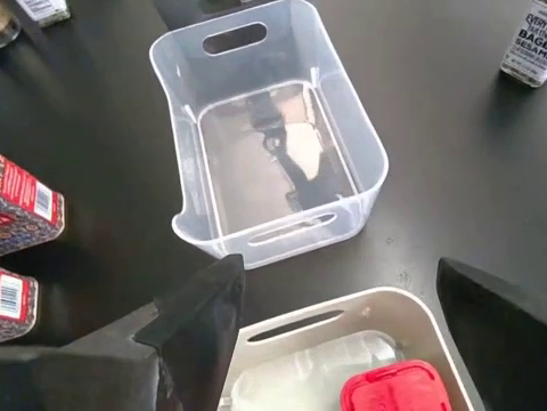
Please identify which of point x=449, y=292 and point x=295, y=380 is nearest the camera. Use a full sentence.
In the comparison between point x=449, y=292 and point x=295, y=380, the closer to the camera is point x=449, y=292.
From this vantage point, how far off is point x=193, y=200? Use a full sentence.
The distance between the lens and point x=193, y=200 is 285 mm.
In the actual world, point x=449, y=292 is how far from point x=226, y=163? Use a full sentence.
distance from point x=449, y=292 to point x=226, y=163 is roughly 279 mm
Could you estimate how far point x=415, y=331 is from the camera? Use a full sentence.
The distance from the camera to point x=415, y=331 is 209 mm.
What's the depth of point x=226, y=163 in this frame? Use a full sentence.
The camera's distance to point x=226, y=163 comes out to 350 mm.
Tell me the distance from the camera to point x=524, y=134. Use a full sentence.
The camera is separated from point x=524, y=134 by 306 mm.
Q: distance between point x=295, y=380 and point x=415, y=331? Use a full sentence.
Between point x=295, y=380 and point x=415, y=331, the distance is 94 mm.
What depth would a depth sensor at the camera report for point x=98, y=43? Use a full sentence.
The depth at point x=98, y=43 is 466 mm.
